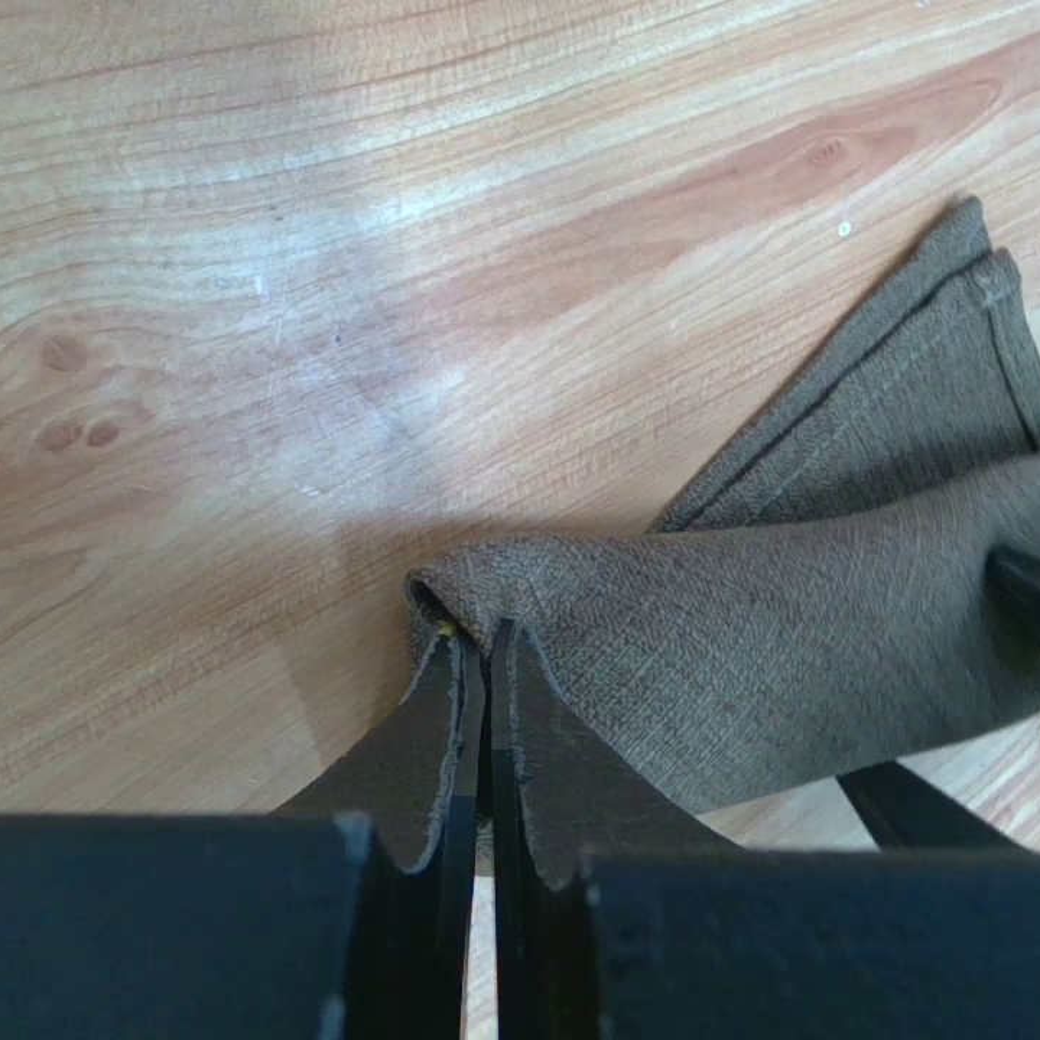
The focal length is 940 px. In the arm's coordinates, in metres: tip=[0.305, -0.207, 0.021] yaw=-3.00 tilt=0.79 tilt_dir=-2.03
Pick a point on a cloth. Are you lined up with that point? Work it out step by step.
Cloth: at (785, 647)
Where the gripper would land if lowered straight down: (446, 620)
Gap right in the picture ≈ 0.059 m
Gap up in the picture ≈ -0.008 m
Picture right, in the arm's axes = (cos(yaw), sin(yaw)) = (cos(-3.00), sin(-3.00)) = (-0.990, -0.141)
Picture up, in the arm's axes = (-sin(yaw), cos(yaw)) = (0.141, -0.990)
Move = gap right · picture right + gap up · picture up = 0.059 · (-0.990, -0.141) + (-0.008) · (0.141, -0.990) = (-0.060, 0.000) m
New position = tip + move = (0.305, -0.207) + (-0.060, 0.000) = (0.245, -0.207) m
Length of the move = √((-0.060)² + 0.000²) = 0.060 m
Lined up (within 0.02 m)? 0.060 ≥ 0.02, so no
